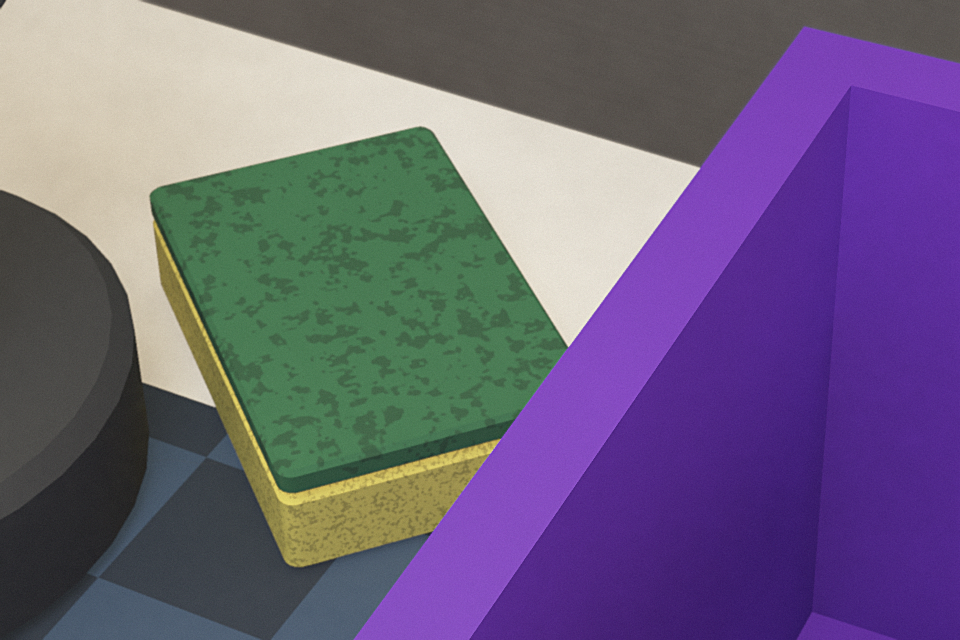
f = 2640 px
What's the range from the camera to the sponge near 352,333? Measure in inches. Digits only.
20.4
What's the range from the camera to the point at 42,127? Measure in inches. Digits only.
24.5
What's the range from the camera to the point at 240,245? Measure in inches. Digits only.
21.3
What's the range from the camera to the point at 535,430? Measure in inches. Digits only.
13.9
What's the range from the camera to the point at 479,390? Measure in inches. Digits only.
19.8
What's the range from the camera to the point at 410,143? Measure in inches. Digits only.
22.3
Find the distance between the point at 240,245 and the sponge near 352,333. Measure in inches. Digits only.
1.5
